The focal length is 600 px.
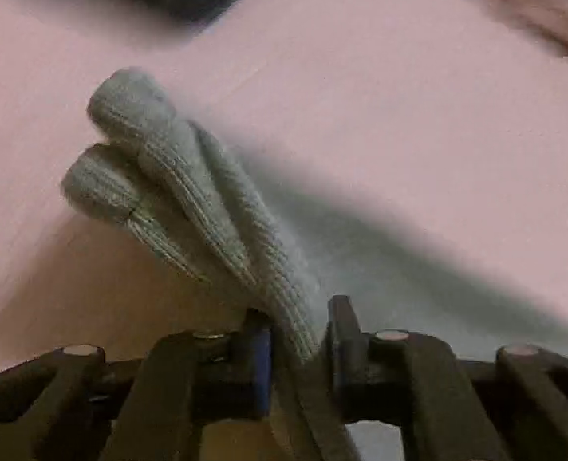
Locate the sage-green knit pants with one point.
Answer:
(193, 193)

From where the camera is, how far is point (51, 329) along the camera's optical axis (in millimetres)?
222

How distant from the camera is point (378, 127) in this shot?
0.410 meters

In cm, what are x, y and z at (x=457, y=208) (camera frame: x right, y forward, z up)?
(11.4, 37.9, 1.4)

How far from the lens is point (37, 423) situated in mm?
73

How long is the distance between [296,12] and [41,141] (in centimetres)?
28.0

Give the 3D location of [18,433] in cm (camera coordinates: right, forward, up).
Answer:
(-3.5, 7.0, -2.7)

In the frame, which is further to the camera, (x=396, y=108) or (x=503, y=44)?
(x=503, y=44)

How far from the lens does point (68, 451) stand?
2.99 inches

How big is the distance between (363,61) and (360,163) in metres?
0.132

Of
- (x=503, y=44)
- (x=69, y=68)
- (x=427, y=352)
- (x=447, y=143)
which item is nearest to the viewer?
(x=427, y=352)

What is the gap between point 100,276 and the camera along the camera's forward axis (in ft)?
0.805

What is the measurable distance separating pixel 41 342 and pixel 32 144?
0.371 ft

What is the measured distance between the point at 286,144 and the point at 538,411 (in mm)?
297

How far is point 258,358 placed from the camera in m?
0.105

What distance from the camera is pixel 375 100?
0.432 m

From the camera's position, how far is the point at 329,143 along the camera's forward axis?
377mm

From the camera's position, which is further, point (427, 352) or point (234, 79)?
point (234, 79)
